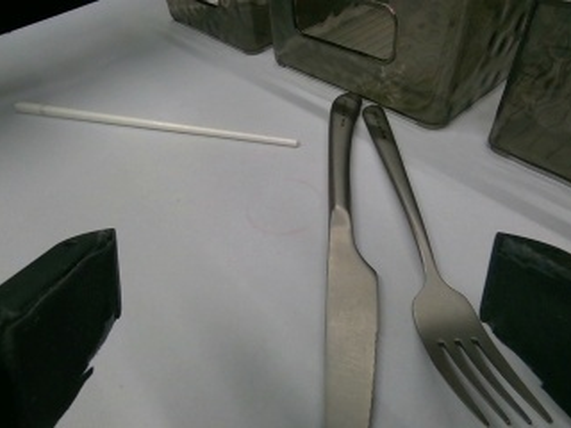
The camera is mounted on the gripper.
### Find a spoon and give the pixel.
not in frame

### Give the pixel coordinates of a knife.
(348, 295)

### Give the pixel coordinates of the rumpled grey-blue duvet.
rumpled grey-blue duvet not found

